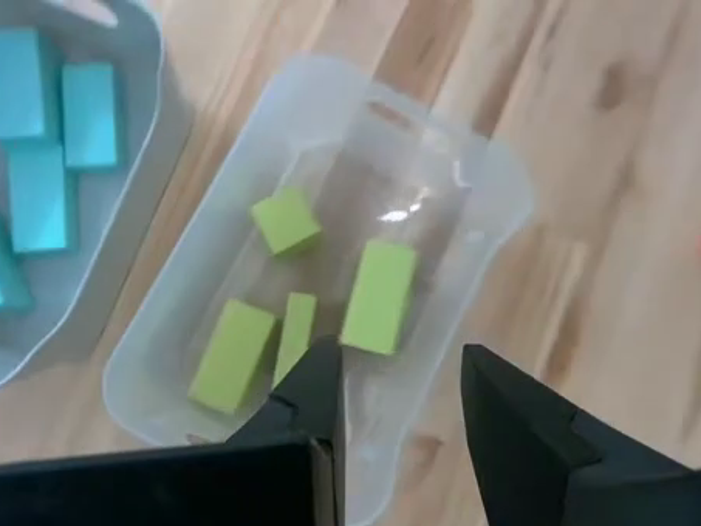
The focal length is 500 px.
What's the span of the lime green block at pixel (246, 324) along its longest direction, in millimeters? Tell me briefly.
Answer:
around 61 mm
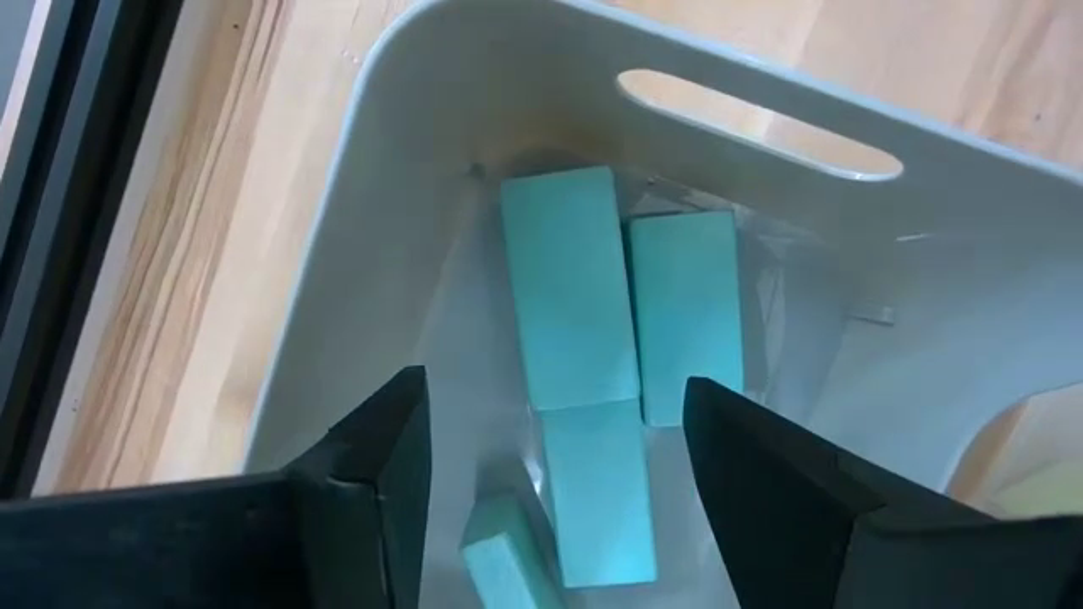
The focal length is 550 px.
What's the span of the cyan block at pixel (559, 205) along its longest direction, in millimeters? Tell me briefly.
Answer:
around 59 mm
